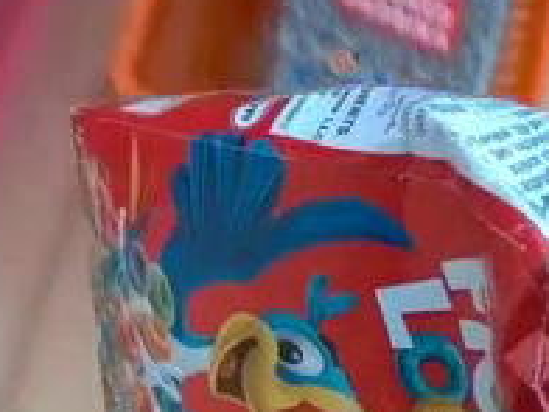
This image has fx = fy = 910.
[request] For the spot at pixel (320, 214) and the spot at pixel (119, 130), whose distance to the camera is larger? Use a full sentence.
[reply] Ranking the spot at pixel (320, 214) and the spot at pixel (119, 130) by depth, the farther comes out as the spot at pixel (119, 130).
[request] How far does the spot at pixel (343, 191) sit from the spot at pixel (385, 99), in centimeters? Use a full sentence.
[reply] Between the spot at pixel (385, 99) and the spot at pixel (343, 191), the distance is 1.8 centimeters.
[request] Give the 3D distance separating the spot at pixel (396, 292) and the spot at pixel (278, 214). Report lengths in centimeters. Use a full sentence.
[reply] As the crow flies, the spot at pixel (396, 292) to the spot at pixel (278, 214) is 2.3 centimeters.
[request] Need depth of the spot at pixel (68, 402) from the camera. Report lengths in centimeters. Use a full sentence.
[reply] The scene depth at the spot at pixel (68, 402) is 24.5 centimeters.
